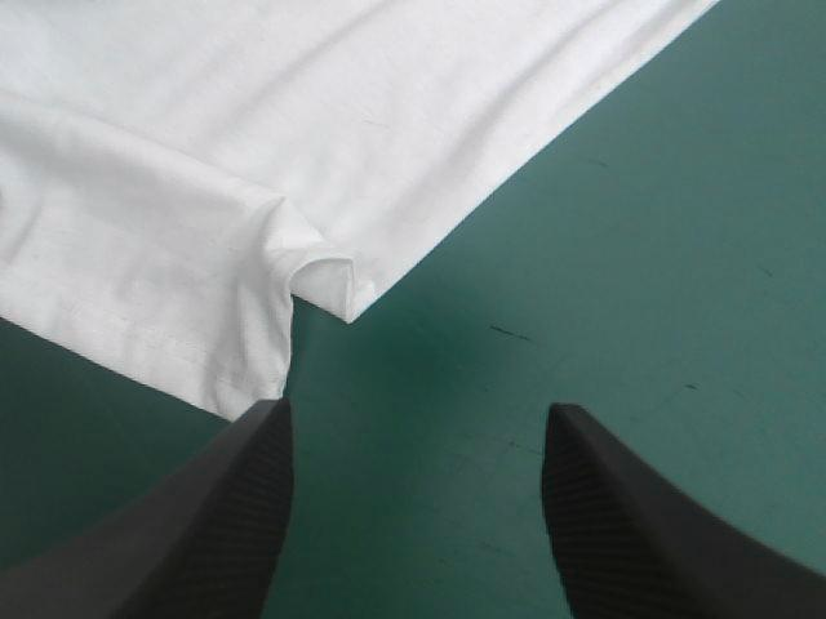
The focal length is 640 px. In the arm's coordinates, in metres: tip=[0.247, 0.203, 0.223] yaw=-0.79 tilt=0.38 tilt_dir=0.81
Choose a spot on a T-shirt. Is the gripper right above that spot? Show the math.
T-shirt: at (213, 160)
Going straight down, the gripper lands at: (416, 362)
Gap right in the picture ~ -0.085 m
Gap up in the picture ~ 0.081 m
Picture right, in the arm's axes = (cos(yaw), sin(yaw)) = (cos(-0.79), sin(-0.79)) = (0.704, -0.710)
Picture up, in the arm's axes = (-sin(yaw), cos(yaw)) = (0.710, 0.704)
Move = gap right * picture right + gap up * picture up = -0.085 * (0.704, -0.710) + 0.081 * (0.710, 0.704) = (-0.002, 0.117) m
New position = tip + move = (0.247, 0.203) + (-0.002, 0.117) = (0.245, 0.320) m
Length of the move = sqrt((-0.002)**2 + 0.117**2) = 0.117 m
Lined up (within 0.02 m)? 0.117 >= 0.02, so no
